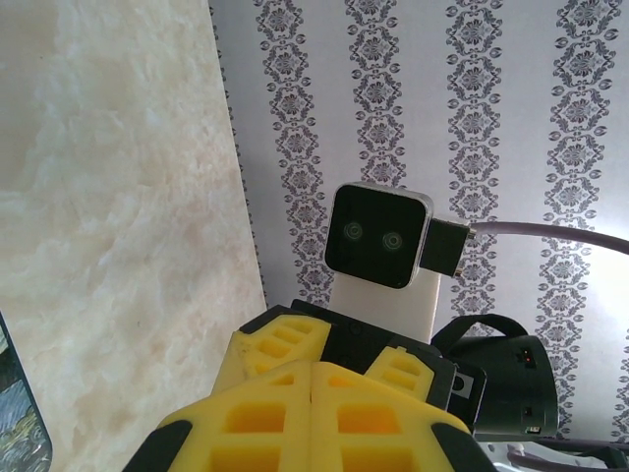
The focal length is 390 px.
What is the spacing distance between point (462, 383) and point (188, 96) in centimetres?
41.0

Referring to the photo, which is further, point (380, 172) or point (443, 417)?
point (380, 172)

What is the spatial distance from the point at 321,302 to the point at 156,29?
0.497 meters

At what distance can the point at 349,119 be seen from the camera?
0.593m

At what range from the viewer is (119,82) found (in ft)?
1.087

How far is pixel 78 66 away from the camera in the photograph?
0.289m

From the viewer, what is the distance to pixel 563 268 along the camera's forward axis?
604mm

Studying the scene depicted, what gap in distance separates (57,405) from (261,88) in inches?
19.64

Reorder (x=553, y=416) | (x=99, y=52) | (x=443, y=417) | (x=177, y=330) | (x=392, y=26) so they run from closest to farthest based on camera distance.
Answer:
(x=443, y=417) → (x=553, y=416) → (x=99, y=52) → (x=177, y=330) → (x=392, y=26)

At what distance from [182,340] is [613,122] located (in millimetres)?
619

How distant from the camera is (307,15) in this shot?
21.81 inches

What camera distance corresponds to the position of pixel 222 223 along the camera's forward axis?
0.509 metres

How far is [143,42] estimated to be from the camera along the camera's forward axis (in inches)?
14.41

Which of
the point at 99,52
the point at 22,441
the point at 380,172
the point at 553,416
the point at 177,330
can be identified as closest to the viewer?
the point at 22,441

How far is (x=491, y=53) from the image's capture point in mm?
523

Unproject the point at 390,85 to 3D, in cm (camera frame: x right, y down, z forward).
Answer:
(12.1, -22.6, 56.4)

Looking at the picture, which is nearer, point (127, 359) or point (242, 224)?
point (127, 359)

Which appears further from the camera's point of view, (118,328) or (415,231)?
(118,328)

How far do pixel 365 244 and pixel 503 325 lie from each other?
141mm

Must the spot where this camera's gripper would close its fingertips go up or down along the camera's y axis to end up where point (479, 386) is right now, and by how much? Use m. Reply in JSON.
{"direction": "down", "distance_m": 0.029}

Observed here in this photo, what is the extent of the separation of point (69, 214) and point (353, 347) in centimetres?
22.8

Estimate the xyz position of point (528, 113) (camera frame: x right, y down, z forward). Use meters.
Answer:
(0.309, -0.176, 0.538)

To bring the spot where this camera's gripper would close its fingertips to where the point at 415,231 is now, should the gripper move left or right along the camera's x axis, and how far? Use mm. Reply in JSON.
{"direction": "right", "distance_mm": 45}

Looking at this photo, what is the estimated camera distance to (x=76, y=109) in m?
0.285

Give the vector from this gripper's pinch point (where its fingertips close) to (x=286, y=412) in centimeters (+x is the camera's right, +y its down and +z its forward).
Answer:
(-0.5, -0.4, -2.6)

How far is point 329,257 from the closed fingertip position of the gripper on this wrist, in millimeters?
91

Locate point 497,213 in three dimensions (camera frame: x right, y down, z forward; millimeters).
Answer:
(293, -39, 595)
